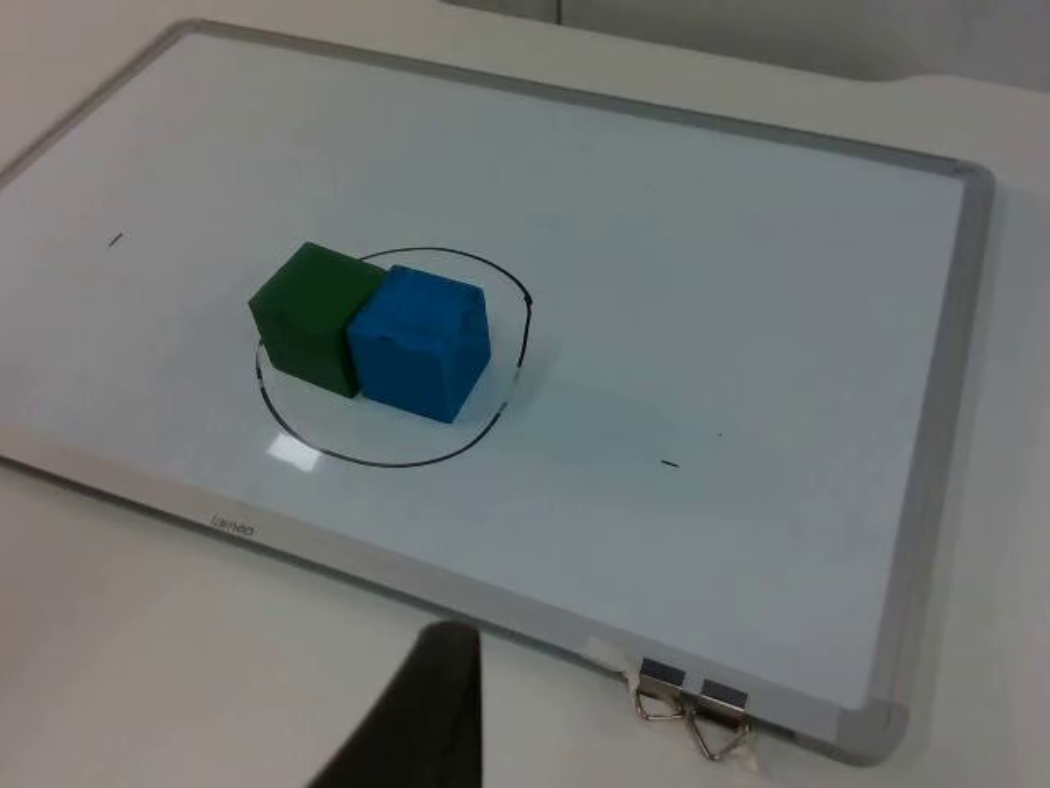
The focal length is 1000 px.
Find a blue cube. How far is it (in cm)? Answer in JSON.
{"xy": [420, 345], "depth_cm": 44.9}
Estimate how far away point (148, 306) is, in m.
0.552
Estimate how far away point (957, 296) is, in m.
0.524
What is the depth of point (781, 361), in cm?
49.9
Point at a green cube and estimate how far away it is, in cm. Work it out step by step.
Pixel: (312, 311)
Opposite edges: (293, 375), (335, 251)
Apparent span = sqrt((335 - 293)^2 + (375 - 251)^2) = 131 px
Real span ≈ 6.5 cm
Distance = focal length * real span / apparent span = 1000 * 6.5 / 131 = 49.6 cm
